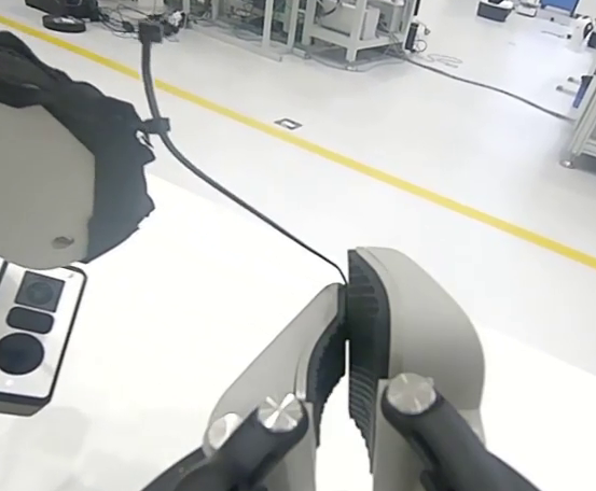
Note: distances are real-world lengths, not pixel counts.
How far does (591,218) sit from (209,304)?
243.2 centimetres

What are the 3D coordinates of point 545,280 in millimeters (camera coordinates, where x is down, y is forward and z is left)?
(143, 1781, -978)

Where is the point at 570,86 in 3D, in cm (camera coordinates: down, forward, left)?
(-143.7, 426.0, -251.7)

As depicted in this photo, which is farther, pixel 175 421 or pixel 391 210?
pixel 391 210

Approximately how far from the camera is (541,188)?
8.132 feet

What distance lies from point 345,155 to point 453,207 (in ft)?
2.01

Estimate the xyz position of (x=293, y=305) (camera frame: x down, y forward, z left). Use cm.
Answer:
(5.6, 43.4, 0.1)

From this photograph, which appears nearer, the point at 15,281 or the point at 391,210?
the point at 15,281

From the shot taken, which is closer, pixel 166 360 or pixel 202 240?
pixel 166 360

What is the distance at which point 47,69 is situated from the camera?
116 millimetres

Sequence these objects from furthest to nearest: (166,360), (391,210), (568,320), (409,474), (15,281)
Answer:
(391,210)
(568,320)
(166,360)
(15,281)
(409,474)

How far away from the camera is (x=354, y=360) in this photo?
10.9 cm

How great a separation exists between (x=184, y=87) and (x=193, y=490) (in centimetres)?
302.6

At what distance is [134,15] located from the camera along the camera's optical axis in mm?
3771

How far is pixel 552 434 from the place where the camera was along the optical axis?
0.34 m

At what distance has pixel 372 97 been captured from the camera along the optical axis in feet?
10.77

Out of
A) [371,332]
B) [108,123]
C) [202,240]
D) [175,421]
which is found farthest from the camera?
[202,240]

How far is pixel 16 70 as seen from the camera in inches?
4.40

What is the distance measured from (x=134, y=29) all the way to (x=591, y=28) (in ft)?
16.05

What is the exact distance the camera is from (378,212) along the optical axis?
2031mm

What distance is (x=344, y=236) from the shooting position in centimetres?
185.0

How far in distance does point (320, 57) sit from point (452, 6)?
273.9 cm
